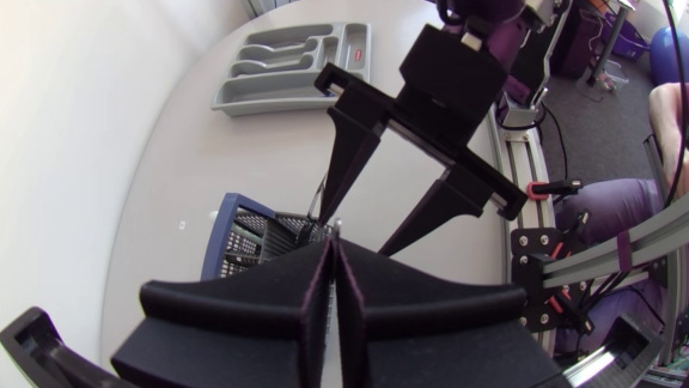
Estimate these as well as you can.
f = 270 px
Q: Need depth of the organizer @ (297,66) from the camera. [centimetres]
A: 59.3 cm
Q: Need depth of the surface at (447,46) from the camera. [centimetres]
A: 10.0 cm
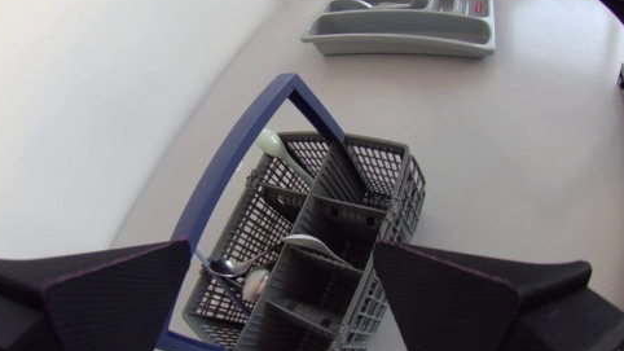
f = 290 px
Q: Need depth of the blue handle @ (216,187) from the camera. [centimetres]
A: 16.3 cm
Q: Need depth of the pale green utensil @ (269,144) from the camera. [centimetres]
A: 30.0 cm
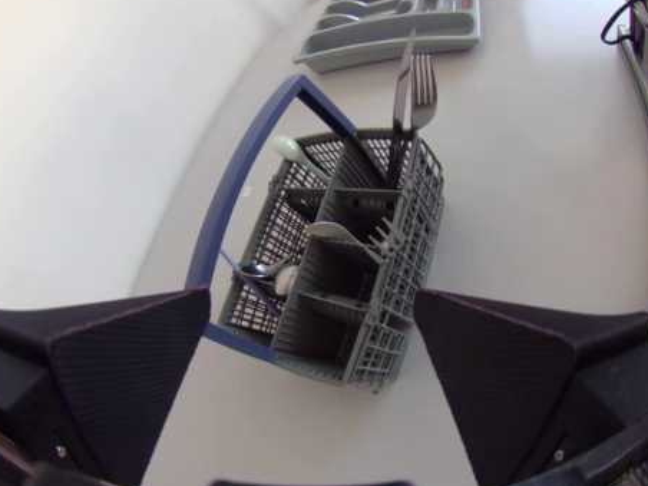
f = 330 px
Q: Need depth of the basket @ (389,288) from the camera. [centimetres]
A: 25.6 cm
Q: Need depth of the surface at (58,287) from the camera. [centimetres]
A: 51.5 cm
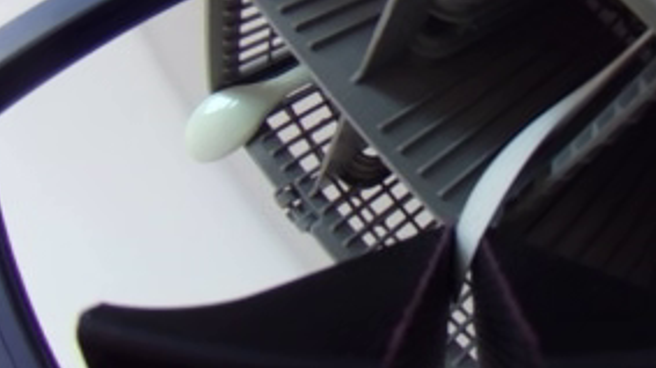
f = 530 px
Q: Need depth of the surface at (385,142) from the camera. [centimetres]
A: 12.4 cm
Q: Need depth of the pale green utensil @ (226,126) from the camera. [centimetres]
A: 19.4 cm
